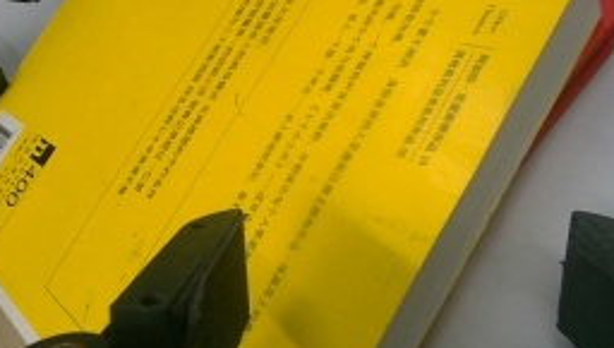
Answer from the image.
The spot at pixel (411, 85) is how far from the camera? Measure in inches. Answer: It's about 4.8 in away.
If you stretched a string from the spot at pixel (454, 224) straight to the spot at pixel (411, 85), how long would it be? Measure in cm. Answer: Best guess: 3.6 cm.
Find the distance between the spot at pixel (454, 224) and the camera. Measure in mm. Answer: It's 106 mm away.
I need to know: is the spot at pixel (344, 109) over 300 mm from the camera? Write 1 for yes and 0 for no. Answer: 0
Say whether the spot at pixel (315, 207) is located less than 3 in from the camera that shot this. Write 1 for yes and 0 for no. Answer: 0
